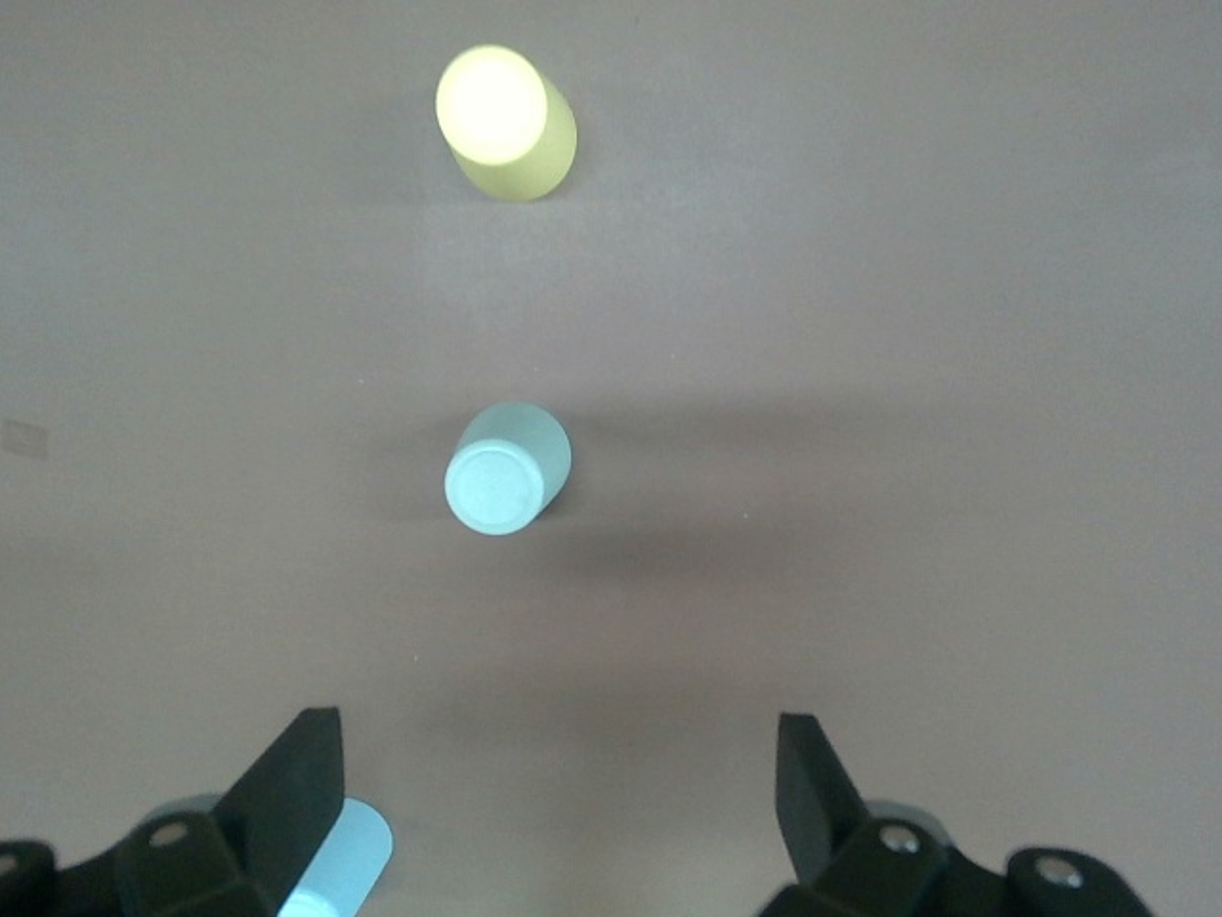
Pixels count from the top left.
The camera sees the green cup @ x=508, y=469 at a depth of 409 millimetres.
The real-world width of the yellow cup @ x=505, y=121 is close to 63 millimetres.
